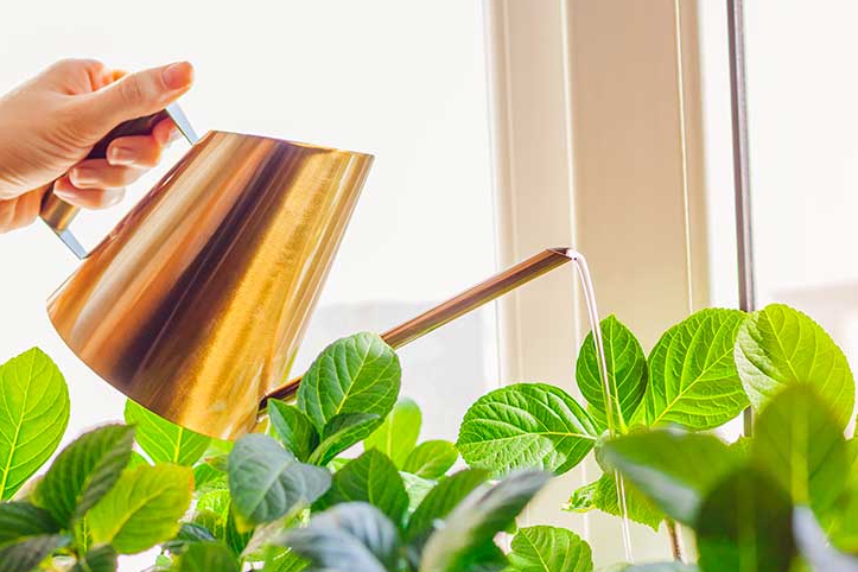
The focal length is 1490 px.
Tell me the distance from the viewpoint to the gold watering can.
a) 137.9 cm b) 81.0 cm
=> b
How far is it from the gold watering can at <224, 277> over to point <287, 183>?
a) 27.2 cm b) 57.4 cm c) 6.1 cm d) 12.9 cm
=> c
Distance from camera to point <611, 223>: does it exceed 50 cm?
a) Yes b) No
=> a
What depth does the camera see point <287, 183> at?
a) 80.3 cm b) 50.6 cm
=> a
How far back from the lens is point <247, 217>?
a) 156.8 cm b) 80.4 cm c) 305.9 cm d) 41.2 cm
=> b
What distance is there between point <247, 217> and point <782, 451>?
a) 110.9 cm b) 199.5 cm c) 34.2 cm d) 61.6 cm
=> c
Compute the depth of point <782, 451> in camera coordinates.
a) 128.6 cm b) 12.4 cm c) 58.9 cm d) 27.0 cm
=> c
